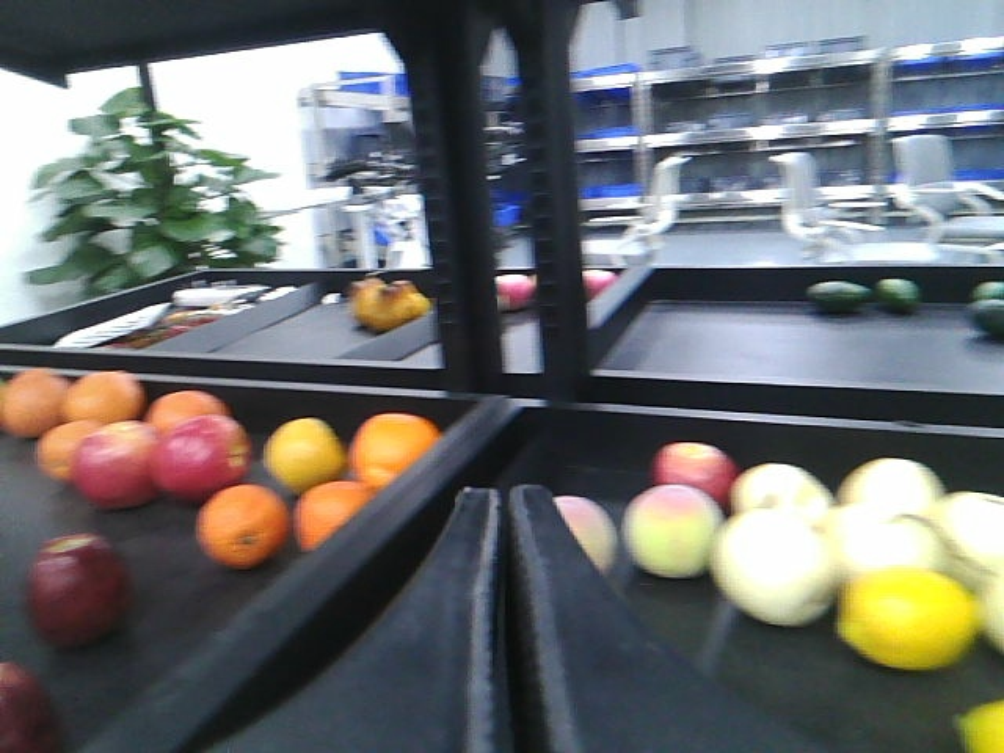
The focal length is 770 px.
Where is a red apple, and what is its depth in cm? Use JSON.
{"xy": [79, 576], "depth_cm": 59.6}
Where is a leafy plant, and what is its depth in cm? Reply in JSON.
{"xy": [154, 204], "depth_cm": 274.2}
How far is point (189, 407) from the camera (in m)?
0.941
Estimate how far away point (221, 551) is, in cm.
68.6
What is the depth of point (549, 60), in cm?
80.1
